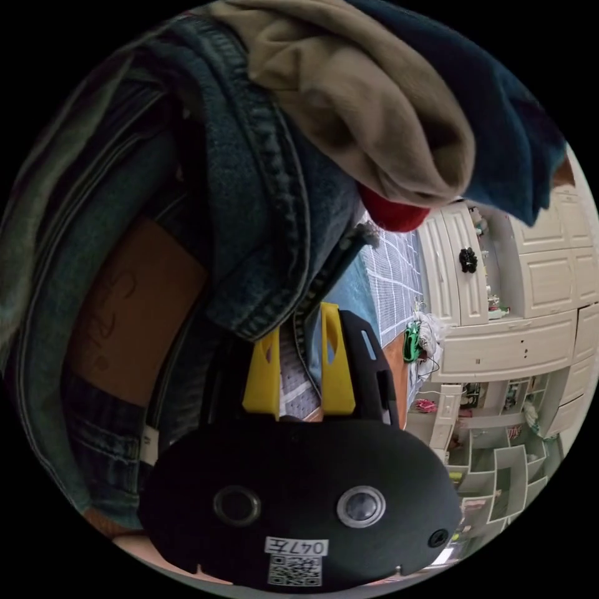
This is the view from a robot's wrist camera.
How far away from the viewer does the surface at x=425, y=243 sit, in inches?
66.6 in
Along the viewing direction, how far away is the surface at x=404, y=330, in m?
0.984 m
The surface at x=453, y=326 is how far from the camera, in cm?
154.9 cm
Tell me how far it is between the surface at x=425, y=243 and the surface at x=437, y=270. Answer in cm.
34.6 cm
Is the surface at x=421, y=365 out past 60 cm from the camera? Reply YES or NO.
YES
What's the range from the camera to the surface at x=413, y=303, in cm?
138.3 cm
